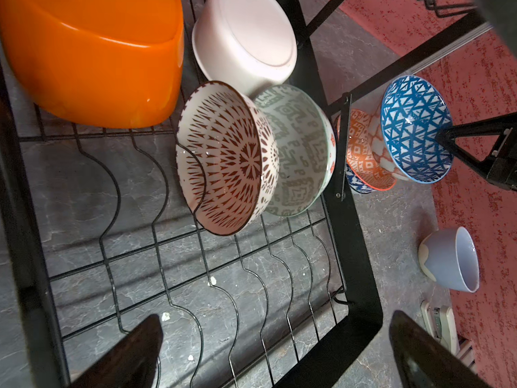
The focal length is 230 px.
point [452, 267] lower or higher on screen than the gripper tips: higher
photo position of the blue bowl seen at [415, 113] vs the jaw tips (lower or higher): higher
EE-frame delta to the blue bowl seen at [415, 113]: 0.18 m to the right, 0.04 m up, 0.24 m forward
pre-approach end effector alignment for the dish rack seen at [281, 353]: 0.01 m to the right, 0.18 m down
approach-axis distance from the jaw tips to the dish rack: 0.10 m
